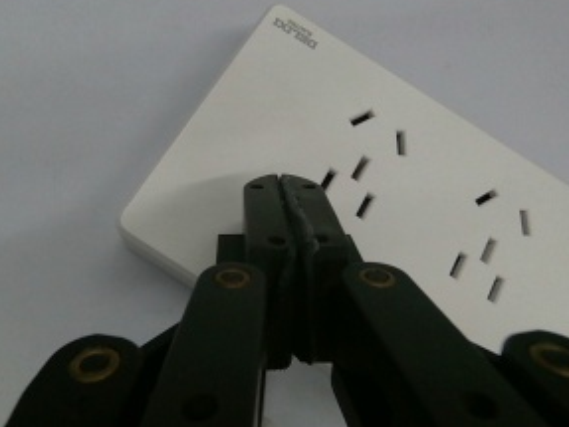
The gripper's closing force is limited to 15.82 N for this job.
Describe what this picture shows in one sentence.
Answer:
A dark robot gripper with its jaws together is in front of a white power socket panel with narrow slots, which lies on a plain pale surface.
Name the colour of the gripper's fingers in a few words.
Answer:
Black
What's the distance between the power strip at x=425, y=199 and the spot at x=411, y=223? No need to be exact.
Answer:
It's about 1 centimetre.
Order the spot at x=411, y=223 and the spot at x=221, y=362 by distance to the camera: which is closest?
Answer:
The spot at x=221, y=362 is closer to the camera.
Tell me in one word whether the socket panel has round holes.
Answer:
No
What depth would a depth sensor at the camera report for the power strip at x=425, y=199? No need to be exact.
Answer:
Around 13 centimetres.
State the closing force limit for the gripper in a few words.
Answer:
15.82 N
